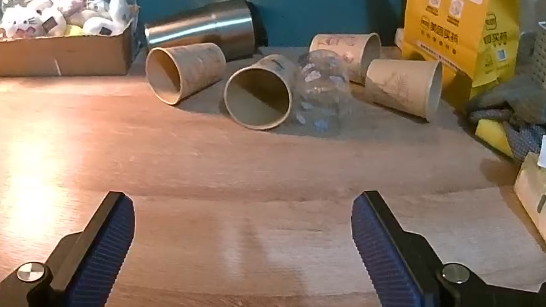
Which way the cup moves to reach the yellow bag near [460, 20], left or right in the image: right.
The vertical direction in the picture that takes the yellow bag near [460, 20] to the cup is down.
